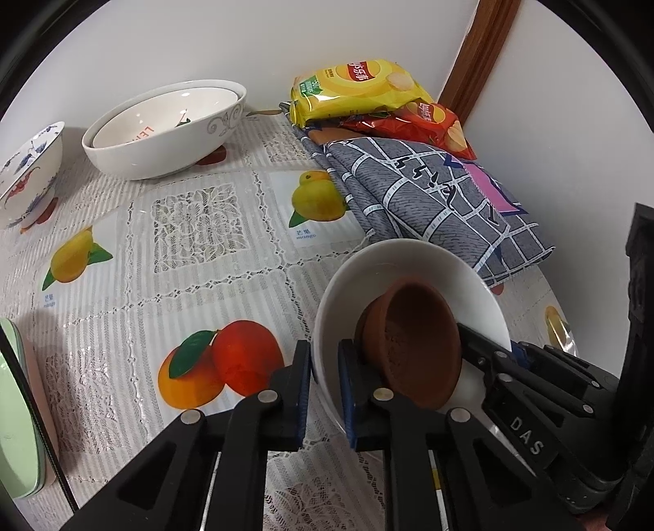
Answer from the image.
Operator: is point 370,402 behind point 346,224 depth-wise
Answer yes or no.
Robot: No.
Operator: How far is point 514,416 located from point 148,221?
Robot: 27.0 centimetres.
Operator: Checking: how far is point 182,244 from my camera right now?
Robot: 17.4 centimetres.
Operator: How far does the camera sit from point 414,111?
Robot: 28.3 centimetres.
Operator: distance from point 182,244 to point 414,111?
Robot: 34.3 centimetres.
Operator: Is distance camera to point 148,221 smaller than 10 centimetres? Answer yes or no.
Robot: No.
Operator: How far from the camera would you say point 514,416 is?
Robot: 6.5 centimetres.
Operator: Tell me how far into the scene point 472,215 sits, measured from the camera.
Robot: 23.2 centimetres.
